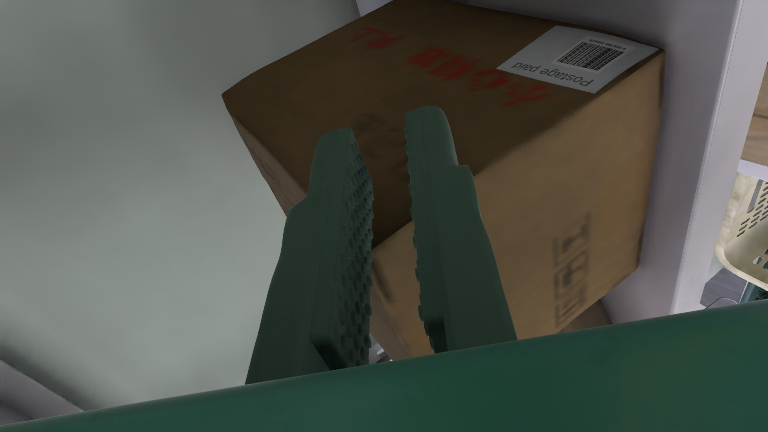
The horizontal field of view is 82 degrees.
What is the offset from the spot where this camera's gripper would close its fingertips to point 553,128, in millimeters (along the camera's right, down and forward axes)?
(61, -3, 21)

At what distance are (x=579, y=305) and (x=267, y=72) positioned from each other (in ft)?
0.764

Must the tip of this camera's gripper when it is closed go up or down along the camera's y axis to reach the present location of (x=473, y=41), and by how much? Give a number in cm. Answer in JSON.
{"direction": "up", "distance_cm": 6.0}

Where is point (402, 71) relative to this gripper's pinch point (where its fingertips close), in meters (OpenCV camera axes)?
(0.008, -0.044, 0.084)

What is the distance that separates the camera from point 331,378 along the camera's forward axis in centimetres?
5.1

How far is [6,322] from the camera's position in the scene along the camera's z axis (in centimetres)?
38.4

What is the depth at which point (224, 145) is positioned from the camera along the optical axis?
0.413 m

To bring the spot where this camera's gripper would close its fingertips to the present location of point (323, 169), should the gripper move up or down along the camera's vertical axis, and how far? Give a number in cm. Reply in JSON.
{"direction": "down", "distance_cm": 1.8}

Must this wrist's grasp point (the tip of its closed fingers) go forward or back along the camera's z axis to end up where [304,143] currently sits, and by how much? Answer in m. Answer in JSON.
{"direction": "forward", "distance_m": 0.060}

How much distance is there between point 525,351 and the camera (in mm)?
47

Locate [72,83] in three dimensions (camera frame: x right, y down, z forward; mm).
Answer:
(-233, -99, 333)

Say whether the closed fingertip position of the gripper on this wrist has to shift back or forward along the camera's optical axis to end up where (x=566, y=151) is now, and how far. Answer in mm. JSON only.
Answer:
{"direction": "forward", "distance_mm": 31}

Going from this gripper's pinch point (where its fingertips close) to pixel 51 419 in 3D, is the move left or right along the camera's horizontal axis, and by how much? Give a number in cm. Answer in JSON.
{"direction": "left", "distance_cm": 4.5}

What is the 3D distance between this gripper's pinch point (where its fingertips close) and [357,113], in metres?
0.070

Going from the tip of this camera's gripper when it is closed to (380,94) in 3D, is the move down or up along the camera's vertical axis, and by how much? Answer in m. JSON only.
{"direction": "up", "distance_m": 0.029}

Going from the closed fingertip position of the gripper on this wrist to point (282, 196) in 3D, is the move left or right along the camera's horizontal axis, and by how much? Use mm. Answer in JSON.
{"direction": "left", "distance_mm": 62}

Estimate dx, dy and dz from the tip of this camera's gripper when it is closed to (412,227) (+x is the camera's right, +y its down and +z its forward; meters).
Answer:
(0.008, 0.033, 0.004)

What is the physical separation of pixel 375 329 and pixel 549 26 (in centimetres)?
18.2

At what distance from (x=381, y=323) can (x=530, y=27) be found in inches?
6.40

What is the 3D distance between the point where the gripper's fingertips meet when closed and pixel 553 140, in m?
0.067
